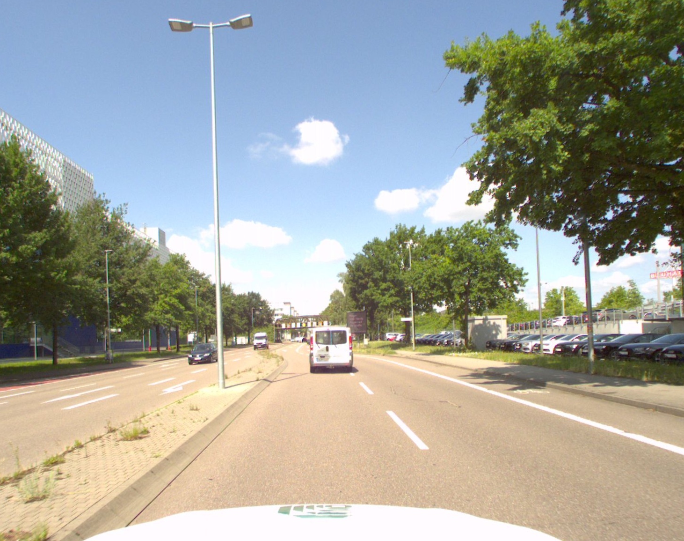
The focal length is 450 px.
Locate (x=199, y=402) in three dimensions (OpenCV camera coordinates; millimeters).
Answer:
(-3103, 2807, 9328)

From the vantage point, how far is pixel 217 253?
12.5m

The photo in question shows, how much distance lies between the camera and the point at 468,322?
38266 mm

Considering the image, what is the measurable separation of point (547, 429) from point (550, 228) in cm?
952

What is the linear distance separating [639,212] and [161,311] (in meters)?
56.0

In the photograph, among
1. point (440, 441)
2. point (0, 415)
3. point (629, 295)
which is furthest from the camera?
point (629, 295)

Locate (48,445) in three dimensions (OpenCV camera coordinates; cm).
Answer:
(-458, 267, 646)

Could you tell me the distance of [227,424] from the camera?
759 centimetres

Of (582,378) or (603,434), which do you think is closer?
(603,434)

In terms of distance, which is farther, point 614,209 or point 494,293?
point 494,293

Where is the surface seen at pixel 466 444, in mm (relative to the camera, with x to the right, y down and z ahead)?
(1755, 2452, 6336)

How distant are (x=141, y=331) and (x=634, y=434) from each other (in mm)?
66831

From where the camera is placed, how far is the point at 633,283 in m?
61.1

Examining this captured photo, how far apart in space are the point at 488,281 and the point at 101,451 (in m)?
26.0

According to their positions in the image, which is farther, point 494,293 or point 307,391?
point 494,293

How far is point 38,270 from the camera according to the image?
89.8ft

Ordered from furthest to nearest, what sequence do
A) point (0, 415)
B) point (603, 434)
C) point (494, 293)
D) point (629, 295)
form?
1. point (629, 295)
2. point (494, 293)
3. point (0, 415)
4. point (603, 434)

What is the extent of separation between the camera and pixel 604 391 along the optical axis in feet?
37.1

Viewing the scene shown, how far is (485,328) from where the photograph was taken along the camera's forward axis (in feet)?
118

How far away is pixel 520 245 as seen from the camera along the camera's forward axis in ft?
98.1

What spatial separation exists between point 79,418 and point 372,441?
6.74 meters

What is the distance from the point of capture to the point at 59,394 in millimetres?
15551

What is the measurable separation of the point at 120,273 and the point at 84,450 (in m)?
44.3
